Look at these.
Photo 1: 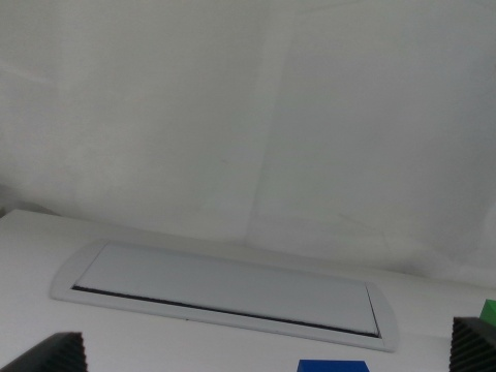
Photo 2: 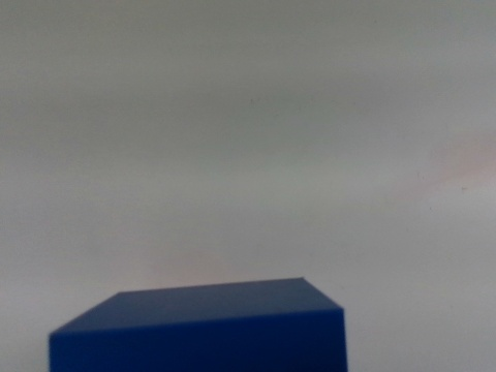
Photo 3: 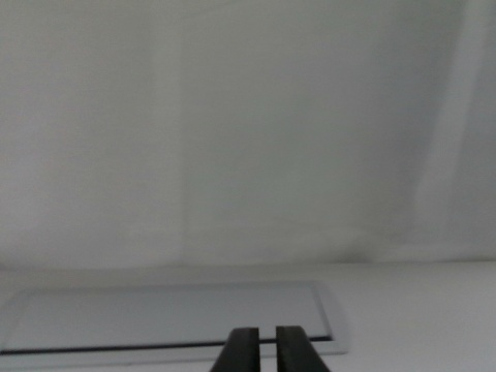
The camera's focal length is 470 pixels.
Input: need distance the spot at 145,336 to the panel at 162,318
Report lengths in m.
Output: 0.028 metres
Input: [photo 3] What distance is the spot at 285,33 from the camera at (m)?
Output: 0.464 metres
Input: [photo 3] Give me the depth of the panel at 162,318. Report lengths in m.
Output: 0.476 metres
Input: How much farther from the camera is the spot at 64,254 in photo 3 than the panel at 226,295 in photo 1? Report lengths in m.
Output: 0.076 metres
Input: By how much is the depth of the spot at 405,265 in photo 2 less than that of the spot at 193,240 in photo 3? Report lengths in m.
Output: 0.294 metres
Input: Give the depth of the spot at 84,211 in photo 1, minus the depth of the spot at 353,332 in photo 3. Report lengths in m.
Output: 0.126 metres
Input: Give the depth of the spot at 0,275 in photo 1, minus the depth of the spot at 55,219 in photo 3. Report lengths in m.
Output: -0.074 metres
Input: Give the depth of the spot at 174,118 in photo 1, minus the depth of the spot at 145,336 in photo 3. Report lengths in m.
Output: 0.079 metres
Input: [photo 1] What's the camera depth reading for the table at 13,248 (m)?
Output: 0.510 metres
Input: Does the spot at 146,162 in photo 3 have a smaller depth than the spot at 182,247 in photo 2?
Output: No
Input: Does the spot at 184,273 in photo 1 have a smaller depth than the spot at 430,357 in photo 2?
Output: No
